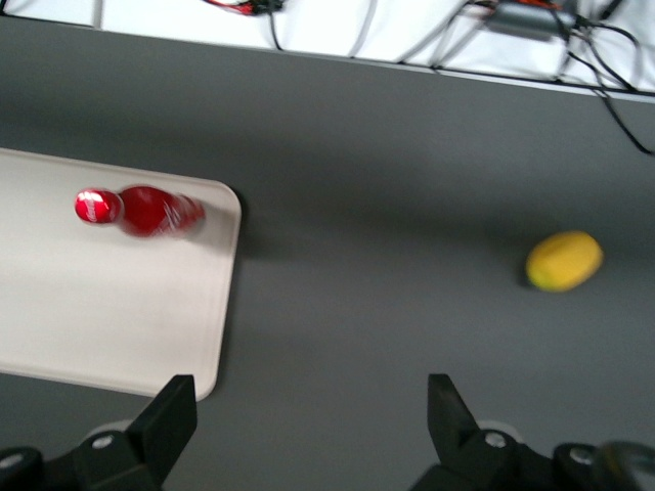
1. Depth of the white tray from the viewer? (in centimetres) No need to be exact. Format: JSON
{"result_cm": 48}
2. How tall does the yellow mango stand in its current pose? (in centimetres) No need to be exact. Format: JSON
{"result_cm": 5}
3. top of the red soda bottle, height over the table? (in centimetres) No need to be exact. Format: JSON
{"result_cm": 18}
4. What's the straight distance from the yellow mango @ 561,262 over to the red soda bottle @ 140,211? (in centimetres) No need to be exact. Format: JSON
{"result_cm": 44}
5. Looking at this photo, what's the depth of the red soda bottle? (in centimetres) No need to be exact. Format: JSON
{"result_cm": 35}
